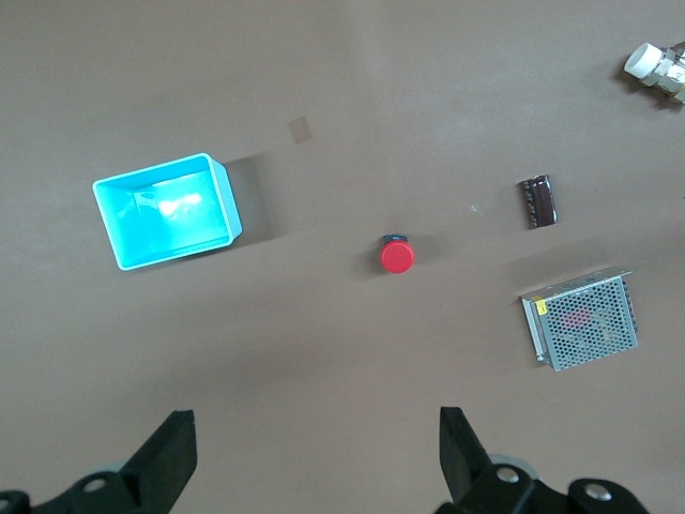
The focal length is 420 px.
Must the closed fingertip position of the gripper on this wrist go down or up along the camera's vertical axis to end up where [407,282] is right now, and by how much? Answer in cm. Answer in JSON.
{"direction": "up", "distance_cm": 3.5}

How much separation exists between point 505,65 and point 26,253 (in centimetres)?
68.4

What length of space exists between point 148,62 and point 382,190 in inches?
13.39

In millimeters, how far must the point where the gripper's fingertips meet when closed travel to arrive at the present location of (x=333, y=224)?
400

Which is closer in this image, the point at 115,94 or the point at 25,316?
the point at 115,94

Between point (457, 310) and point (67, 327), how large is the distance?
0.548 metres

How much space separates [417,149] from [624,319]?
33.8 centimetres

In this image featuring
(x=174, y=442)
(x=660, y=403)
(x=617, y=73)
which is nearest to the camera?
(x=174, y=442)

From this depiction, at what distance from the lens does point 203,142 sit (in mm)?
538

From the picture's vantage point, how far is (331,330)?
572 millimetres

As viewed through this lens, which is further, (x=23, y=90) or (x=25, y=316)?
(x=25, y=316)

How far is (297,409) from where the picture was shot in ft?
1.944

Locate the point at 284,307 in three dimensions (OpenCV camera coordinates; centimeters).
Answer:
(-8.5, 6.3, 56.9)

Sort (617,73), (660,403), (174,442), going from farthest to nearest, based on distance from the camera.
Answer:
(660,403)
(617,73)
(174,442)

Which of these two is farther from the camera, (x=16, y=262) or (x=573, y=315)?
(x=16, y=262)

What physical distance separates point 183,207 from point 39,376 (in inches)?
13.20

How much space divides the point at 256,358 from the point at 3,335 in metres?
0.366

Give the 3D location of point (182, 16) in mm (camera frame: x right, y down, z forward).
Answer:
(-204, -306, 514)

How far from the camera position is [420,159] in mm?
531

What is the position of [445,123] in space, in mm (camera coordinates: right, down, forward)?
(126, -174, 523)

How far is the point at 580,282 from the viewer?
0.532 metres

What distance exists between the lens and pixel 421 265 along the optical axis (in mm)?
553

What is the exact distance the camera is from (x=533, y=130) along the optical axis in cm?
52.0

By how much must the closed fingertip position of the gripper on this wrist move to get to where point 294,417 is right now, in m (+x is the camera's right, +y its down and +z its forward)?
(-0.063, 0.161, 0.430)

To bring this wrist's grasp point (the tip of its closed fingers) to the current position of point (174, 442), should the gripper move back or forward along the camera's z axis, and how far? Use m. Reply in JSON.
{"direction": "back", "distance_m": 0.032}

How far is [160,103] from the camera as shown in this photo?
53.2 cm

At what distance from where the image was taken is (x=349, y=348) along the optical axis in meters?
0.575
